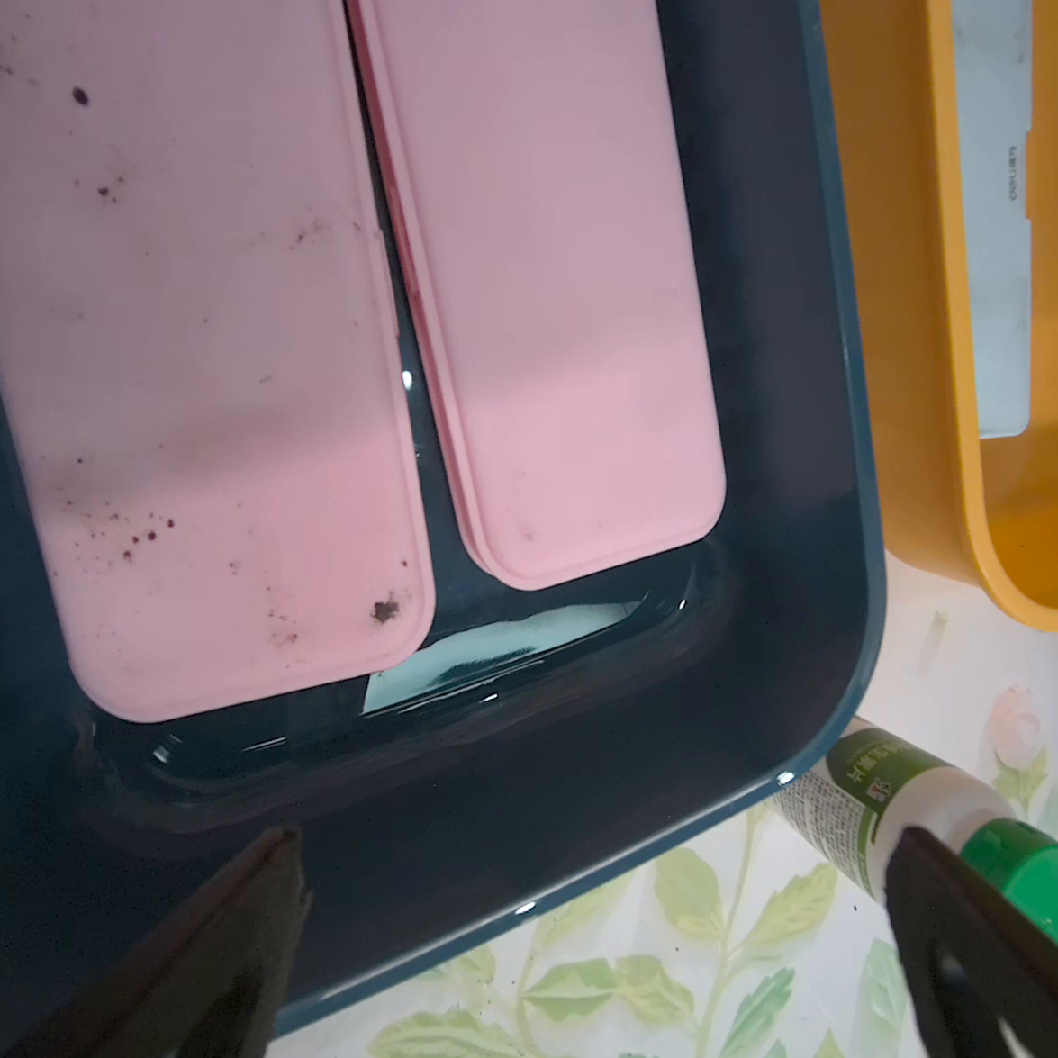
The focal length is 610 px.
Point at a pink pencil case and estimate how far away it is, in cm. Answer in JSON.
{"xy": [516, 92], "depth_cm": 17.4}
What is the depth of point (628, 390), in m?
0.193
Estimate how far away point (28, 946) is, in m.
0.137
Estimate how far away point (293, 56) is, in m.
0.153
